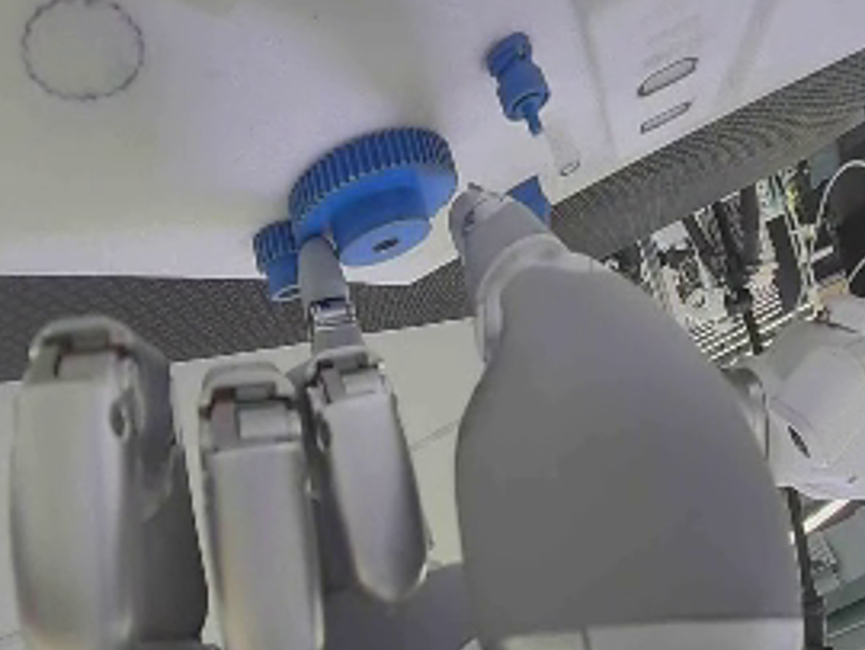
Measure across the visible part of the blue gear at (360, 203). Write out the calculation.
Physical size ≈ 5.2 cm
Edge pixels: (294, 225), (452, 173)
Size in pixels = √((452 - 294)² + (225 - 173)²) = 166 px
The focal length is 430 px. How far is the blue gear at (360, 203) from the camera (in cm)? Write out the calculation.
Depth = focal length · physical size / size in pixels = 430 · 5.2 / 166 = 13.5 cm
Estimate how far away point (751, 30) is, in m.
0.12
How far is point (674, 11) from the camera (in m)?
0.11
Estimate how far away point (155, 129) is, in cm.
8.4
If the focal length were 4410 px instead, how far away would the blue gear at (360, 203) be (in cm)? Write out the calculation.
Depth = focal length · physical size / size in pixels = 4410 · 5.2 / 166 = 138.1 cm
